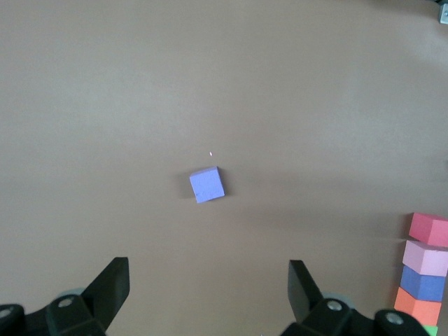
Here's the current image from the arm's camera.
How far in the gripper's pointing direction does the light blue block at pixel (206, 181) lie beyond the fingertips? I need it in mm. 417mm
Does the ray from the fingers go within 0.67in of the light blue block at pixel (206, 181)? No
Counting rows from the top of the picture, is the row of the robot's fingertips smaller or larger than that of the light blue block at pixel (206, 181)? Larger
